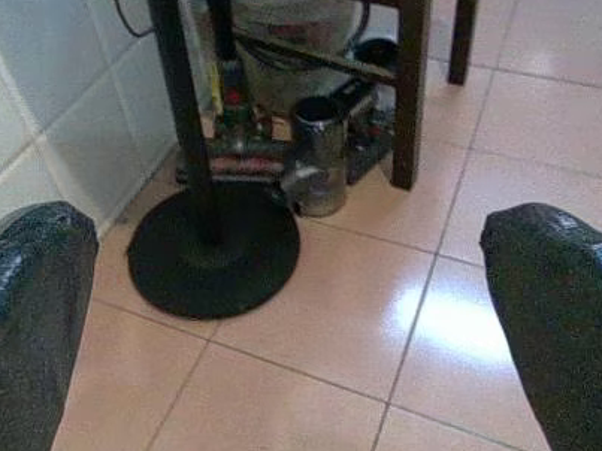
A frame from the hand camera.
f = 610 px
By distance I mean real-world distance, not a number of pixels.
Input: Can you estimate how far point (466, 386) is from point (484, 168)? Tell me briefly.
Output: I'd say 42.1 centimeters.
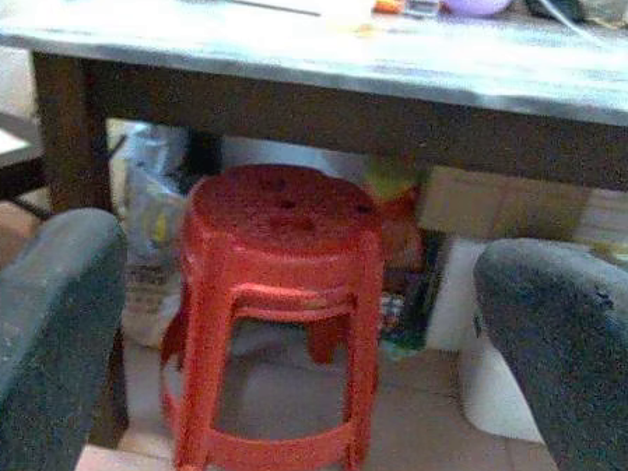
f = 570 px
Input: Can you estimate how far point (609, 200) is from point (537, 97)? Tell me briefly.
Output: I'd say 66.2 centimeters.
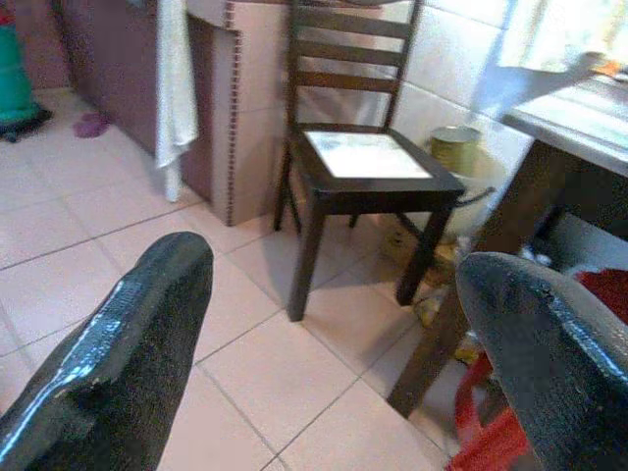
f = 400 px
Input: Can you estimate how far point (407, 422) is from point (18, 345)? Tell me briefly.
Output: I'd say 86.9 centimeters.
